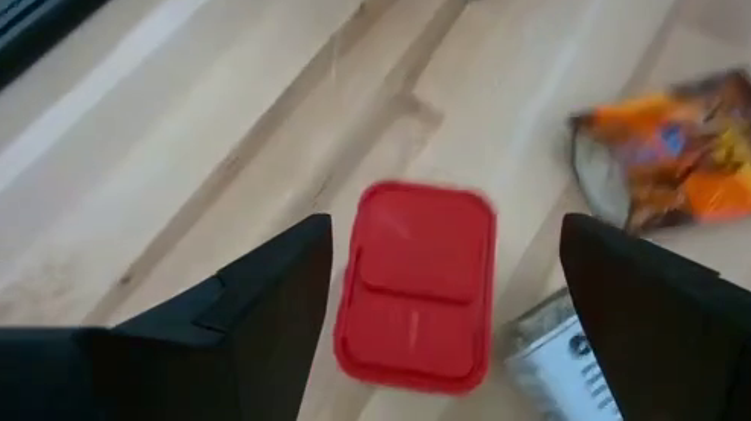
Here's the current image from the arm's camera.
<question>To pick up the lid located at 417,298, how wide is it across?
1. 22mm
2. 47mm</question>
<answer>2. 47mm</answer>
